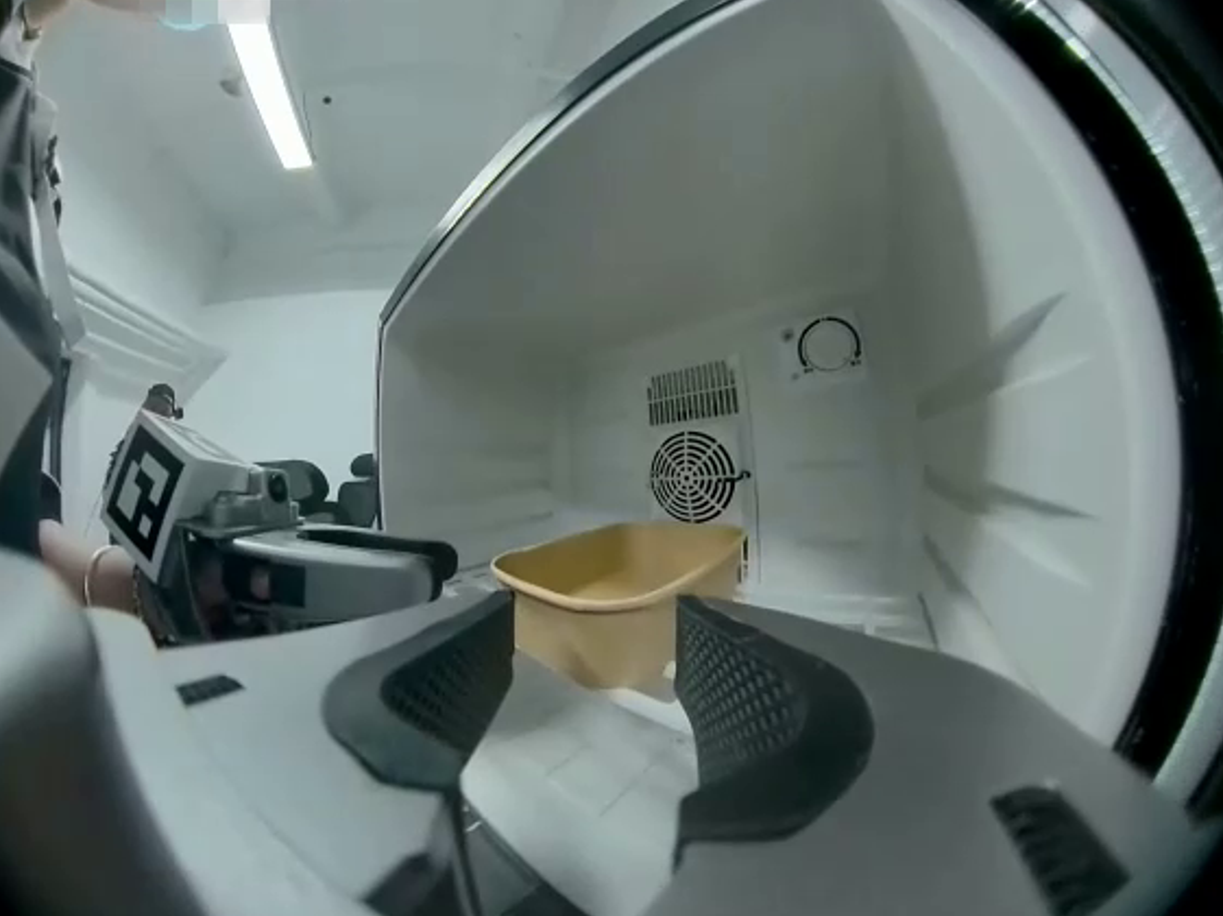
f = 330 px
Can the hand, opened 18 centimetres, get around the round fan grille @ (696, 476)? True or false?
true
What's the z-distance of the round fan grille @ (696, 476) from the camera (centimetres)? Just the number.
27.5
